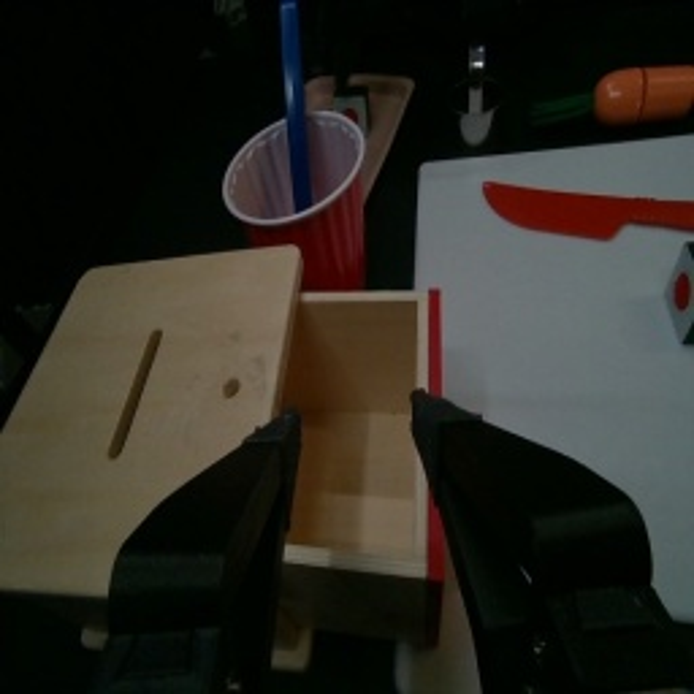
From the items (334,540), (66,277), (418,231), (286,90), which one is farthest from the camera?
(66,277)

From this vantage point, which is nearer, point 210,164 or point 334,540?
point 334,540

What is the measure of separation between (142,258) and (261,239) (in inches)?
9.16

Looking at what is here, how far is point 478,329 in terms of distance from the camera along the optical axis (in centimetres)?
29.4

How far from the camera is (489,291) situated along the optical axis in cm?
30.8

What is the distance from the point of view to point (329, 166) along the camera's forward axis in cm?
30.1

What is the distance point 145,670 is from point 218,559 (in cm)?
1.6

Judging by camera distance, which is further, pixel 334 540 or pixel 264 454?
pixel 334 540

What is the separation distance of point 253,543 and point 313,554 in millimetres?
74

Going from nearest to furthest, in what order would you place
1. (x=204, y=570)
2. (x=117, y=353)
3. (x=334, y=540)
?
(x=204, y=570) → (x=117, y=353) → (x=334, y=540)

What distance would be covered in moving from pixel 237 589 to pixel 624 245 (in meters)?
0.330

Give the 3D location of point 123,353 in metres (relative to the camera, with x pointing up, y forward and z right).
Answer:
(0.000, 0.212, -0.114)

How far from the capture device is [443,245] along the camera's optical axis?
340mm

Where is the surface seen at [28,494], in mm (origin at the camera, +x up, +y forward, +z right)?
(-46, 183, -141)

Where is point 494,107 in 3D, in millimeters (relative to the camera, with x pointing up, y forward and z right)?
(169, 378, 134)

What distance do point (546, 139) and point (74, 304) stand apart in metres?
0.389

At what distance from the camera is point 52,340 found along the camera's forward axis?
8.98 inches

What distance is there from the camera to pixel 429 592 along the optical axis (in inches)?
6.13

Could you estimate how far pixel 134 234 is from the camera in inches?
17.56

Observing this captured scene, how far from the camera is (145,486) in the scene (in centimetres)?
17.3

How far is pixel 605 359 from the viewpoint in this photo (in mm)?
263

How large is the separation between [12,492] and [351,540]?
164 mm

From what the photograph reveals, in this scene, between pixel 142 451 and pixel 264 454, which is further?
pixel 142 451
